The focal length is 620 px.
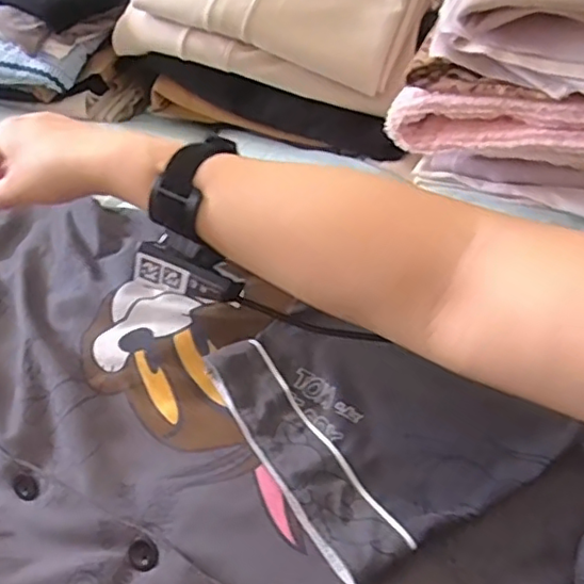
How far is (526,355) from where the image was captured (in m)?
0.278

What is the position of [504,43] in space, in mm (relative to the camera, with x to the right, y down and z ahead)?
(146, -172, 442)

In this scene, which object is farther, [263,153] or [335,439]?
[263,153]

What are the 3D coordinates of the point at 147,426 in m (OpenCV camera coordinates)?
(-0.094, 0.088, 0.400)

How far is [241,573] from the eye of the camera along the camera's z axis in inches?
13.12

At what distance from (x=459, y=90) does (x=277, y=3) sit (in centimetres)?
21.1

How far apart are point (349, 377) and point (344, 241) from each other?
130 mm

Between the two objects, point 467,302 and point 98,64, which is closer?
point 467,302

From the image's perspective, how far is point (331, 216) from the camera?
31.4cm

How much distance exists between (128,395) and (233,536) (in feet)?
0.400

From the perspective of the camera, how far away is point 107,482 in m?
0.366

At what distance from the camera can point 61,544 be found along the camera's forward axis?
1.133 feet

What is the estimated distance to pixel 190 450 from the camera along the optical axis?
38.9 centimetres

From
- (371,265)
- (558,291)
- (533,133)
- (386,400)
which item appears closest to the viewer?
(558,291)

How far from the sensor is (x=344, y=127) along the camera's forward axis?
0.596 m

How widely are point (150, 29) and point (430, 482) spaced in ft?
1.605

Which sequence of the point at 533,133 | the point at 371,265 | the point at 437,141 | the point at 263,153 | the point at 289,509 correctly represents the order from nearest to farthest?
1. the point at 371,265
2. the point at 289,509
3. the point at 533,133
4. the point at 437,141
5. the point at 263,153

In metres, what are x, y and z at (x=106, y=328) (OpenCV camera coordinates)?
(-0.137, 0.027, 0.447)

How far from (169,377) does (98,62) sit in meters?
0.415

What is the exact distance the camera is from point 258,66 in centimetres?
58.2

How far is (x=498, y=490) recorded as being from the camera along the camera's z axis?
1.188 feet

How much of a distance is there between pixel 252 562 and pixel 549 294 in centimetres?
20.5
